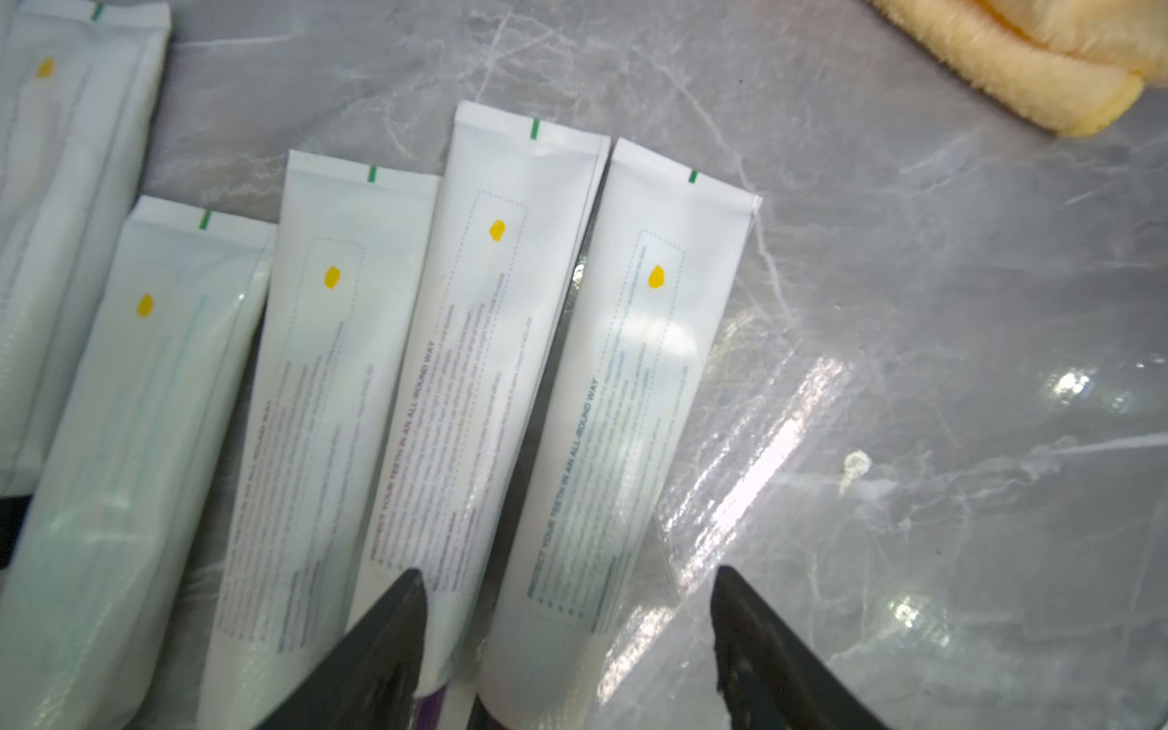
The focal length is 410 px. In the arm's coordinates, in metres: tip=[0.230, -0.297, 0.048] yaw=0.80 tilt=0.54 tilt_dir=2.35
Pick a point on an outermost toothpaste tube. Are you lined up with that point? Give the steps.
Outermost toothpaste tube: at (631, 379)
Going straight down, the gripper lands at: (574, 547)
Error right in the picture ≈ 0.018 m
Error up in the picture ≈ 0.047 m
Picture right, in the arm's axes = (cos(yaw), sin(yaw)) = (cos(0.80), sin(0.80)) = (0.697, 0.717)
Picture up, in the arm's axes = (-sin(yaw), cos(yaw)) = (-0.717, 0.697)
Move = error right × picture right + error up × picture up = 0.018 × (0.697, 0.717) + 0.047 × (-0.717, 0.697) = (-0.021, 0.046) m
New position = tip + move = (0.230, -0.297) + (-0.021, 0.046) = (0.209, -0.251) m
Distance to move = √((-0.021)² + 0.046²) = 0.051 m
Lined up (within 0.02 m)? 0.051 ≥ 0.02, so no
